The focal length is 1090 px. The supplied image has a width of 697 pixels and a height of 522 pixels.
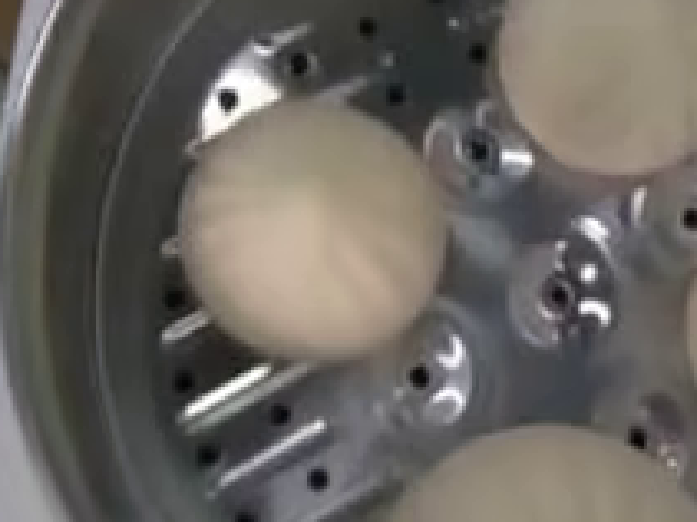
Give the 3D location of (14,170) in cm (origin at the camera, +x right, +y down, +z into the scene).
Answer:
(-8.0, -2.1, 28.5)

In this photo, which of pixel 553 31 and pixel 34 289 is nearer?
pixel 34 289

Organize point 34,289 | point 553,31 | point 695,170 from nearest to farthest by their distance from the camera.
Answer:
point 34,289 → point 553,31 → point 695,170

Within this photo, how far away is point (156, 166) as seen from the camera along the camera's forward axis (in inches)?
13.78

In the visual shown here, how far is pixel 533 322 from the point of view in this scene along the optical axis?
1.123 ft

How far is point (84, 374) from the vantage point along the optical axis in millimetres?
309

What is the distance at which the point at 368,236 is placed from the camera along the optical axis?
304mm

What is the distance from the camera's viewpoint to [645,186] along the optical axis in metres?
0.34

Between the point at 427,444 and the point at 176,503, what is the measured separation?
77 millimetres

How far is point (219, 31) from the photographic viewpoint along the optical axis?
35.8 centimetres

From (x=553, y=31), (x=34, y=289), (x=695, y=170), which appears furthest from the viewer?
(x=695, y=170)

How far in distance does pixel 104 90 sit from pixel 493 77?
0.395 feet

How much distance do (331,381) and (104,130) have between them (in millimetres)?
98

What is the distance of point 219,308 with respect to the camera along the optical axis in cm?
31.6

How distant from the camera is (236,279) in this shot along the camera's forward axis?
30.8 cm

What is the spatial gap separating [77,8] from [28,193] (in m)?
0.05

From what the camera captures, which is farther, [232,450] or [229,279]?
[232,450]

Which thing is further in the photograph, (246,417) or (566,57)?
(246,417)

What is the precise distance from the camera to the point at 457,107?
356 millimetres

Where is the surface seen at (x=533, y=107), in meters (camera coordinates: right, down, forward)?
(0.055, -0.045, 0.321)

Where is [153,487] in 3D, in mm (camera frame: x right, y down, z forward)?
(-56, 67, 327)

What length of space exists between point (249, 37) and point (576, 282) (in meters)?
0.13
